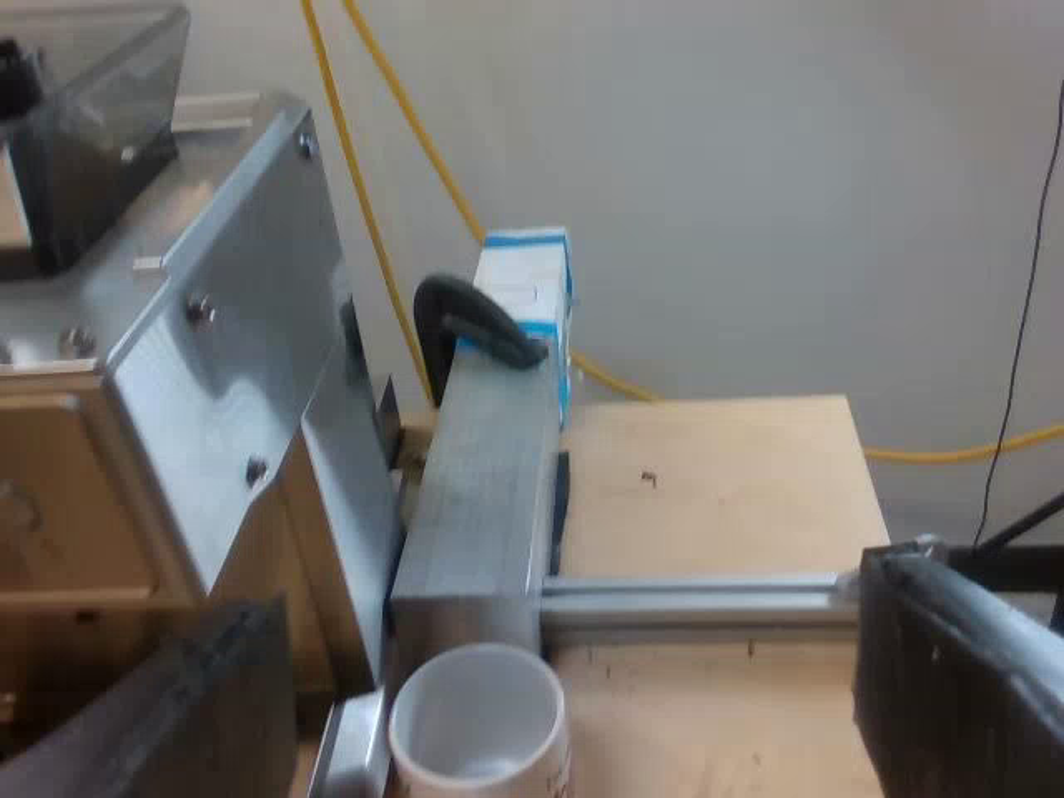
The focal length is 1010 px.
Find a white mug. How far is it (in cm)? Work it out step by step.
Pixel: (479, 719)
Edge pixels: (389, 720), (567, 720)
Size in the image = 567 - 389 = 178 px
True size ~ 8.1 cm
Distance = focal length * true size / size in the image = 1010 * 8.1 / 178 = 46.0 cm
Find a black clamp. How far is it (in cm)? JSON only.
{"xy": [474, 316], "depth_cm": 75.7}
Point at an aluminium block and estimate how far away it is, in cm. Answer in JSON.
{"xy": [481, 482], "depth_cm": 62.8}
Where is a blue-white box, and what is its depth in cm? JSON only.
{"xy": [531, 283], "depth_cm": 84.7}
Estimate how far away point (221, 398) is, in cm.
36.5
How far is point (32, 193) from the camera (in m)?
0.33
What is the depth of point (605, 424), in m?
0.81
